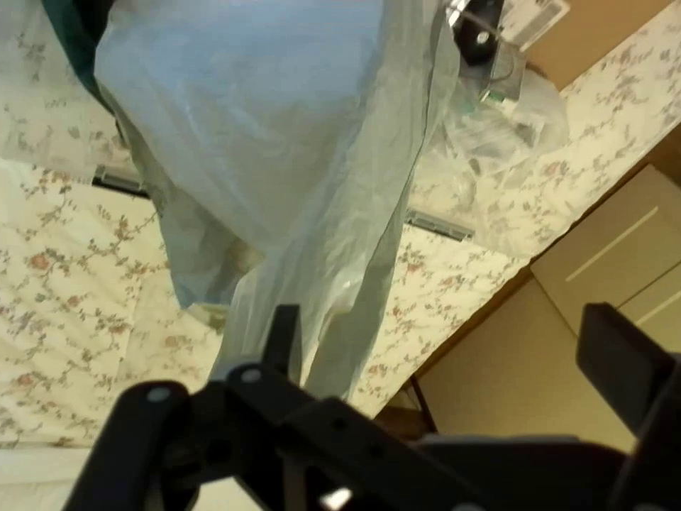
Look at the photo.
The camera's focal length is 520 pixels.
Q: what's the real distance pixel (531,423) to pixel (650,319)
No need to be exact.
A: 66 cm
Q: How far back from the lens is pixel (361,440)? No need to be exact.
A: 9 cm
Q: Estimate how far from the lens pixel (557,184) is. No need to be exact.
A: 111 cm
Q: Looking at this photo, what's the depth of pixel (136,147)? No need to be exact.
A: 49 cm
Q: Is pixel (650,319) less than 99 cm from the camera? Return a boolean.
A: false
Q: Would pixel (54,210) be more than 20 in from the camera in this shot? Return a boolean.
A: true
